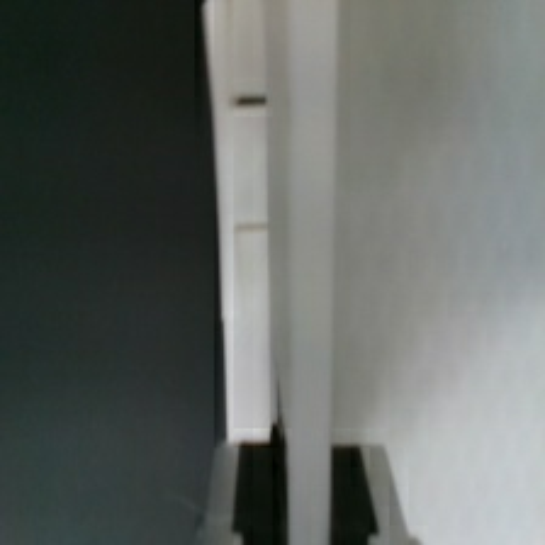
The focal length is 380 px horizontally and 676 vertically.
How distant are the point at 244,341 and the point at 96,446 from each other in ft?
0.243

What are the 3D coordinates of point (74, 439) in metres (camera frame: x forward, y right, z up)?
(0.149, -0.078, -0.037)

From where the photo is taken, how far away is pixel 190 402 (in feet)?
0.480

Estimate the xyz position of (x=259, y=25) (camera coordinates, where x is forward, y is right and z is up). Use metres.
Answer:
(0.103, -0.005, 0.037)

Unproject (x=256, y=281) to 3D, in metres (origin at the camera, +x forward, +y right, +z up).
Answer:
(0.113, -0.006, -0.002)

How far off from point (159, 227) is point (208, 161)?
0.022 meters

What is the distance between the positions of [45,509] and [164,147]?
0.096 meters

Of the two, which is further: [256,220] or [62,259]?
[62,259]

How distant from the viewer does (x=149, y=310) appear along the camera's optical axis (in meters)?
0.142

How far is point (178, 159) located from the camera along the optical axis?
134 millimetres

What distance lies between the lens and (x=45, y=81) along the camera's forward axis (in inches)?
5.17

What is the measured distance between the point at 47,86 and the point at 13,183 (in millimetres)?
24

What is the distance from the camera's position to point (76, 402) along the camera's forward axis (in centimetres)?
14.7

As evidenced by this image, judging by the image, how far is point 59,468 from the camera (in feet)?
0.494

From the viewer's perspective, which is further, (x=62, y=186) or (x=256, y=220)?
(x=62, y=186)

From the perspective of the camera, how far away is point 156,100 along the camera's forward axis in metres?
0.132

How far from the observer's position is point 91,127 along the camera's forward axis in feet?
0.437

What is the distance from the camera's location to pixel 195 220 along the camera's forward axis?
0.137m

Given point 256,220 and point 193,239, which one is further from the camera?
point 193,239

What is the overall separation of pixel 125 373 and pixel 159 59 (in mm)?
66

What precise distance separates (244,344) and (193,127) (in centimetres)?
4.8
